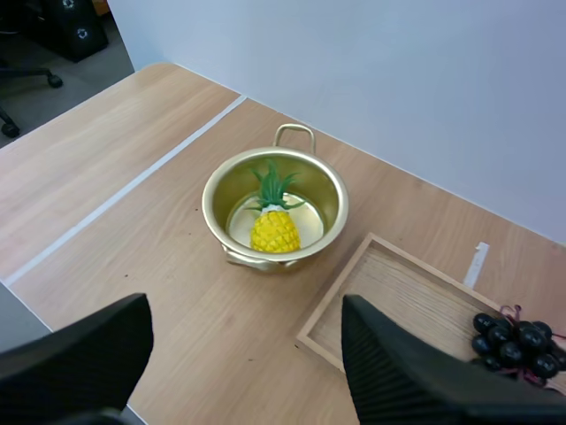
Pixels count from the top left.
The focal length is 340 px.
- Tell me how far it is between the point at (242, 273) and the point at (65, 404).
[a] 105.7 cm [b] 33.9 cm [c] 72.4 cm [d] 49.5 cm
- [b]
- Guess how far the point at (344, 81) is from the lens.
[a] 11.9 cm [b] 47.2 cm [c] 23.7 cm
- [b]
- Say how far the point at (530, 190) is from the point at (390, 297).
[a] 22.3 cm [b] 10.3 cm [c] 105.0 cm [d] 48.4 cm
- [a]
